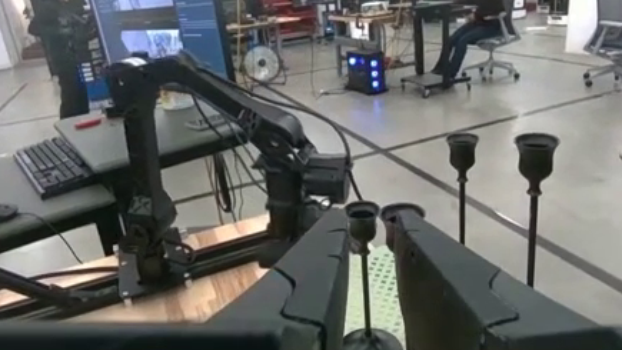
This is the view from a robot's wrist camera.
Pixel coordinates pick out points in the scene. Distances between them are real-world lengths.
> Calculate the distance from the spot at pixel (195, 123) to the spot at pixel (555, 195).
~2.4 m
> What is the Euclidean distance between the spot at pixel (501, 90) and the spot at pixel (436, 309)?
~5.3 m
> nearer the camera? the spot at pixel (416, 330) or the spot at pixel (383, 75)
the spot at pixel (416, 330)
